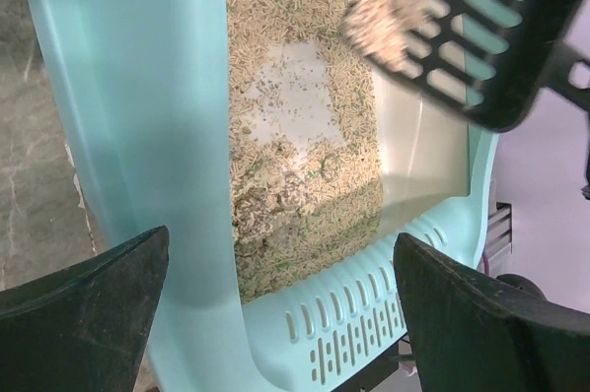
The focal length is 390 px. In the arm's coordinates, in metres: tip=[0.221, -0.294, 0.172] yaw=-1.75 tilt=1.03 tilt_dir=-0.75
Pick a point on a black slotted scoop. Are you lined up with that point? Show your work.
Black slotted scoop: at (488, 46)
Going straight down, the gripper lands at: (136, 203)
Offset right in the image: about 0.122 m
Offset up in the image: about 0.091 m
Image right, in the arm's axes = (cos(yaw), sin(yaw)) = (cos(-1.75), sin(-1.75)) = (-0.178, -0.984)
Image up, in the arm's axes = (-sin(yaw), cos(yaw)) = (0.984, -0.178)
Move = offset right * image right + offset up * image up = 0.122 * (-0.178, -0.984) + 0.091 * (0.984, -0.178) = (0.068, -0.136) m
Target = tip + move = (0.221, -0.294) + (0.068, -0.136) = (0.289, -0.430) m
Length of the move = sqrt(0.068^2 + (-0.136)^2) = 0.152 m
Lined up (within 0.02 m)? 0.152 >= 0.02, so no
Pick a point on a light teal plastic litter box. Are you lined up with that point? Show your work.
Light teal plastic litter box: at (234, 372)
Going straight down, the gripper lands at: (136, 203)
Offset right in the image: about 0.002 m
Offset up in the image: about -0.072 m
Image right, in the arm's axes = (cos(yaw), sin(yaw)) = (cos(-1.75), sin(-1.75)) = (-0.178, -0.984)
Image up, in the arm's axes = (-sin(yaw), cos(yaw)) = (0.984, -0.178)
Move = offset right * image right + offset up * image up = 0.002 * (-0.178, -0.984) + (-0.072) * (0.984, -0.178) = (-0.071, 0.011) m
Target = tip + move = (0.221, -0.294) + (-0.071, 0.011) = (0.150, -0.283) m
Length of the move = sqrt((-0.071)^2 + 0.011^2) = 0.072 m
Lined up (within 0.02 m)? 0.072 >= 0.02, so no
